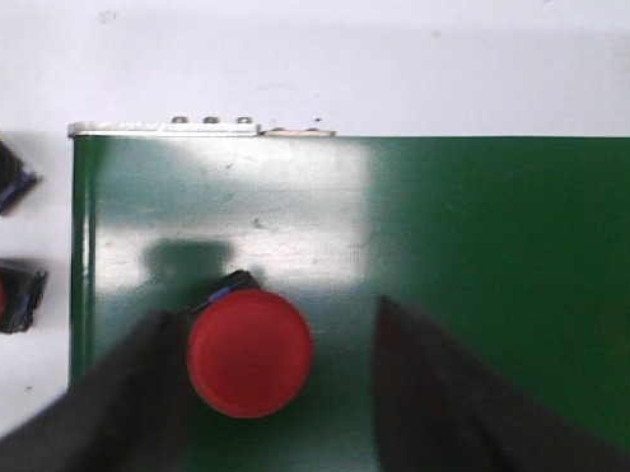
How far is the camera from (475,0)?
0.36m

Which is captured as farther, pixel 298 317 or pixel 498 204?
pixel 498 204

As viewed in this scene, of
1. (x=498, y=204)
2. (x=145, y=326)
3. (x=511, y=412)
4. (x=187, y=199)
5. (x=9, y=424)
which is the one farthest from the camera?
(x=9, y=424)

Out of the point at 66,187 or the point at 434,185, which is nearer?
the point at 434,185

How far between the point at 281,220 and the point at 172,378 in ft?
0.54

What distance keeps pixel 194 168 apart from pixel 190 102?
0.272 feet

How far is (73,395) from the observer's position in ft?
0.28

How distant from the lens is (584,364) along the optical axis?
292 mm

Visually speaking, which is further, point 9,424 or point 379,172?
point 9,424

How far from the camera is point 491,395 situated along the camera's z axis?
87 millimetres

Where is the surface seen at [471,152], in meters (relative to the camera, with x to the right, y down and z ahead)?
(0.069, -0.037, 0.282)

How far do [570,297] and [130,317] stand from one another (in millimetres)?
193

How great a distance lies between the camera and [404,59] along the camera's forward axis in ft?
1.15

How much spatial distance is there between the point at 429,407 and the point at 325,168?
184 millimetres

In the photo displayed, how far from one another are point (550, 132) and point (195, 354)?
0.854 ft

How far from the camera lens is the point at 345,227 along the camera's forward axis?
273 mm

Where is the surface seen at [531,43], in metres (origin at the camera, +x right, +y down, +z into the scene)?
(0.125, -0.111, 0.368)

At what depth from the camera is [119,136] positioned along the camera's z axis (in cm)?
25.4

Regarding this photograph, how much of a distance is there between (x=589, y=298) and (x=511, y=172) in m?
0.07

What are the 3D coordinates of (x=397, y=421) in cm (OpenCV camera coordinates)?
(1.4, 3.2, 11.0)

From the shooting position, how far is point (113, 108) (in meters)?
0.32

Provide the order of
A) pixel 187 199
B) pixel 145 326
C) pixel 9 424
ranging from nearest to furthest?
pixel 145 326, pixel 187 199, pixel 9 424

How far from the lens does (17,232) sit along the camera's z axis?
0.31 metres
